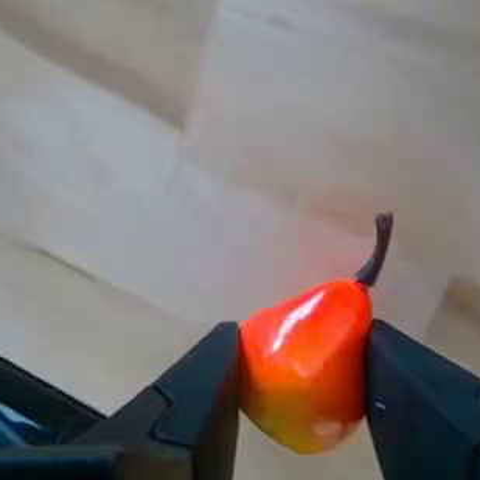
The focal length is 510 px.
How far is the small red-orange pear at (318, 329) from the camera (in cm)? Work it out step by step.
True size ~ 2.4 cm
Edges: (247, 319), (368, 336)
Apparent size = sqrt((368 - 247)**2 + (336 - 319)**2) = 122 px
Distance from the camera = focal length * true size / apparent size = 510 * 2.4 / 122 = 10.0 cm
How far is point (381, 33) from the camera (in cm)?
9.5
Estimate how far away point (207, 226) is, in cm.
12.4
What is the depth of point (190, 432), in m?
0.061
